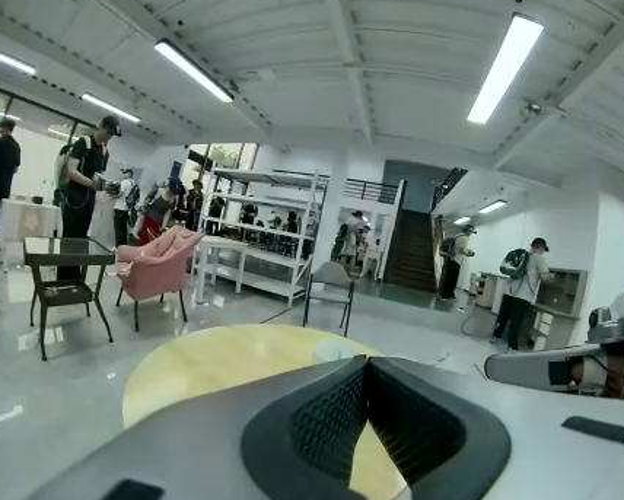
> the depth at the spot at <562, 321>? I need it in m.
1.59 meters
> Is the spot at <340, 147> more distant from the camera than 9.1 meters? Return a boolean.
false
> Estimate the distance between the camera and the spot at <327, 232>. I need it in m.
3.61 meters
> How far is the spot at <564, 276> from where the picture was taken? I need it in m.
1.84 meters
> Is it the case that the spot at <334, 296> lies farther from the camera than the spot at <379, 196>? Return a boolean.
false
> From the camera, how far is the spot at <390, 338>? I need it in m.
2.49 meters
